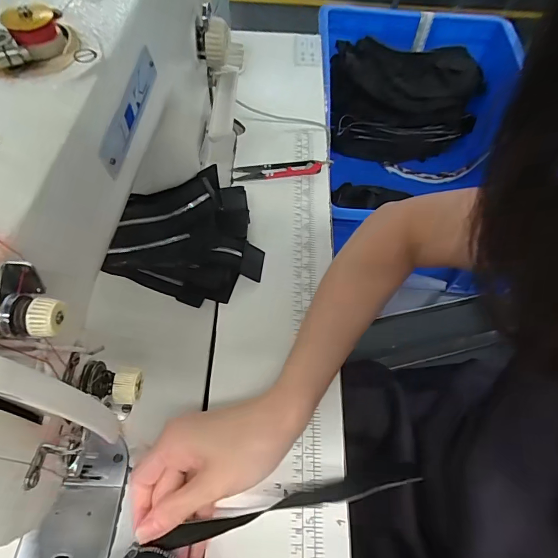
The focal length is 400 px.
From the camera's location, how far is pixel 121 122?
23.6 cm

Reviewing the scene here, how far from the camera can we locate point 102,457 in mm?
311

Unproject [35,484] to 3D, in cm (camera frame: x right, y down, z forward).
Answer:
(-10.3, 8.7, 17.1)

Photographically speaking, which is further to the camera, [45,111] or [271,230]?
[271,230]

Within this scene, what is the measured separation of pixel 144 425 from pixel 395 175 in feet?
2.29

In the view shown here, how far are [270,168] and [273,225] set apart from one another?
0.266 feet

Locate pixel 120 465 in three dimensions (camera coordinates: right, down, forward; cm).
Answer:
(-12.3, 14.4, 31.2)

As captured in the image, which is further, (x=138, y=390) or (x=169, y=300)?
(x=169, y=300)

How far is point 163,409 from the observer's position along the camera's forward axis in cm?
33.3

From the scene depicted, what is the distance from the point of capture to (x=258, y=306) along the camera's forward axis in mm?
384

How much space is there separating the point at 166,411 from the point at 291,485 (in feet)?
0.38

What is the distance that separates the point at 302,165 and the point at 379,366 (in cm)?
30.2

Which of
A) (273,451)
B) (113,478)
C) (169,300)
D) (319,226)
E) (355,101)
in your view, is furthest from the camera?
(355,101)

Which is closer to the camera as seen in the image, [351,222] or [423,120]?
[351,222]

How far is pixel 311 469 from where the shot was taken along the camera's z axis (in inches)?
12.42

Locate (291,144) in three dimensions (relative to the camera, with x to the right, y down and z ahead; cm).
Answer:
(1.5, -16.8, 50.6)

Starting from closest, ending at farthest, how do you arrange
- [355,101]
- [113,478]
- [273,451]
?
[273,451], [113,478], [355,101]

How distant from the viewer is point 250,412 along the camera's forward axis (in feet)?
0.90

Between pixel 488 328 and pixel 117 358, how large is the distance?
1.05 metres

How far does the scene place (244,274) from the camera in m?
0.39

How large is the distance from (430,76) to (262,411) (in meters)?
0.74

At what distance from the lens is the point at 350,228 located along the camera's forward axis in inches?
20.64

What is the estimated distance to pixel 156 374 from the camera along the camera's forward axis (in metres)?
0.35
